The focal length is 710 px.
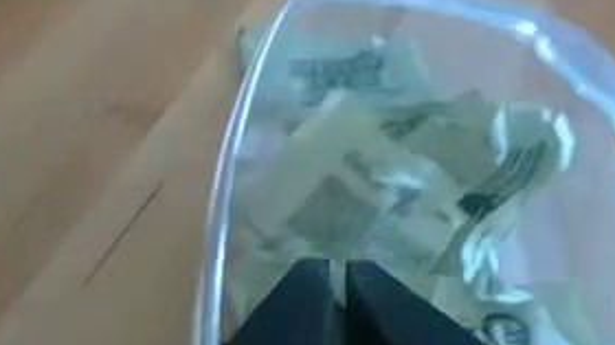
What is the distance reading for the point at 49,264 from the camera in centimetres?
17.1

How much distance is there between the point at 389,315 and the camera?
0.281 feet

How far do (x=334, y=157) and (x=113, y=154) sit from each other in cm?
6.6

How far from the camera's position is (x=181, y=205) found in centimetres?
18.8

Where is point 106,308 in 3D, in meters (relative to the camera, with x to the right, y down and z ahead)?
(-0.048, 0.032, 0.168)

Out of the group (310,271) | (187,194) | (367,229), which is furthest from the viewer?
(187,194)

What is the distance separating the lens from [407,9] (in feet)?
0.802

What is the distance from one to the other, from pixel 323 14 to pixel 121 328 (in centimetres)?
12.2

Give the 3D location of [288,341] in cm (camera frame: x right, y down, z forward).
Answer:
(-0.2, 1.8, 7.7)

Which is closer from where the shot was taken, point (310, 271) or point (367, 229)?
point (310, 271)

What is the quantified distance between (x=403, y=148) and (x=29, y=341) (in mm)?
96

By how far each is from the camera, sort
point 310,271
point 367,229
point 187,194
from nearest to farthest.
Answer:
point 310,271, point 367,229, point 187,194

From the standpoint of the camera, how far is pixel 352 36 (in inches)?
9.06

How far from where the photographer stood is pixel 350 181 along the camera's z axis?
0.529ft

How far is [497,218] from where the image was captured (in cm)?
16.9

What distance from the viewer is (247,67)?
22.0 cm

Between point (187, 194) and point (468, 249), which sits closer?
point (468, 249)

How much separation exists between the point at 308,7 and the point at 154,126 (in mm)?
69

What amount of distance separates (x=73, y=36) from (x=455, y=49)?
121 mm

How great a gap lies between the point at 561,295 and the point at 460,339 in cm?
12.4

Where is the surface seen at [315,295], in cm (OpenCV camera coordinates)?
(0.1, 1.6, 9.1)

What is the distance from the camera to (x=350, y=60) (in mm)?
223
